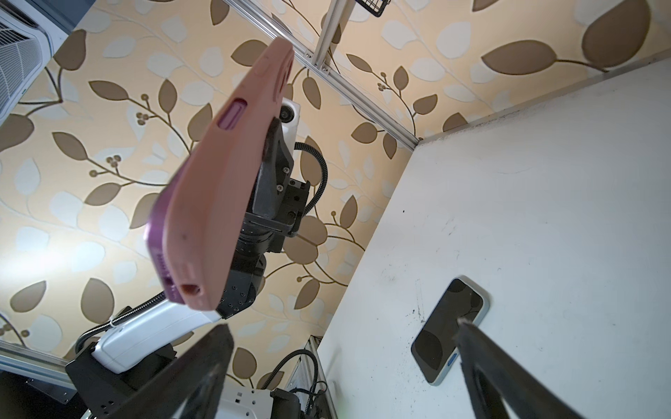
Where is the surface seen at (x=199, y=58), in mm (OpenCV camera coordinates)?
(-405, -392, 670)

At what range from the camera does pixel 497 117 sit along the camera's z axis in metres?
0.53

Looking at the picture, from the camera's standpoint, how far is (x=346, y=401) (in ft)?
1.63

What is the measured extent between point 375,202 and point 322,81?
417 mm

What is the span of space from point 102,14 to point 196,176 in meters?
0.90

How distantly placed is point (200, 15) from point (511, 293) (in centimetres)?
95.0

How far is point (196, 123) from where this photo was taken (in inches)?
26.48

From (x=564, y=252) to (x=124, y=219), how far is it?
0.92m

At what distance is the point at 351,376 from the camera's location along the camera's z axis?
521mm

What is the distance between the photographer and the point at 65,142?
1.930ft

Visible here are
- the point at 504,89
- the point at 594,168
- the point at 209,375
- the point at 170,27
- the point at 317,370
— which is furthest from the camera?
the point at 170,27

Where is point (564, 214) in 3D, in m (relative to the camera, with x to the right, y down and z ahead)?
(0.297, 0.012, 0.313)

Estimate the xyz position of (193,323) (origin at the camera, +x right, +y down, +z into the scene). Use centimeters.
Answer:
(-21.1, 15.8, 33.5)

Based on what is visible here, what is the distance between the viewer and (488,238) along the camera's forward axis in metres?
0.39

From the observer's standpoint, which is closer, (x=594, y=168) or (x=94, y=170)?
(x=594, y=168)

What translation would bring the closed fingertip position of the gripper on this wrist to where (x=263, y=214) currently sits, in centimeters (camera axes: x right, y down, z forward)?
(-7.8, -4.2, 13.9)

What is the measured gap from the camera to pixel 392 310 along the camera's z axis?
506 mm

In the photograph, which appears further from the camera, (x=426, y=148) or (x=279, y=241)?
(x=426, y=148)

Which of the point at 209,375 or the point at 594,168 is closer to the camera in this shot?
the point at 209,375

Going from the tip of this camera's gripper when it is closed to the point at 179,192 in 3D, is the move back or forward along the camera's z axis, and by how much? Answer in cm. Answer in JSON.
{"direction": "back", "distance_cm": 2.5}

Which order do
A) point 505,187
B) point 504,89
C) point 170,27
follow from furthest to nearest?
1. point 170,27
2. point 504,89
3. point 505,187

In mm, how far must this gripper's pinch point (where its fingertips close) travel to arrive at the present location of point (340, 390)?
554

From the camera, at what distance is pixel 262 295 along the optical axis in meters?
0.73

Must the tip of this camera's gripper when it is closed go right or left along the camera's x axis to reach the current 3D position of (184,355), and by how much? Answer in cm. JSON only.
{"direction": "left", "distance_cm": 5.2}

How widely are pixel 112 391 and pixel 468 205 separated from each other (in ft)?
2.10

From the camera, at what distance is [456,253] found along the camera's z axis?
433 millimetres

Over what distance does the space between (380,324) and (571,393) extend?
1.083 feet
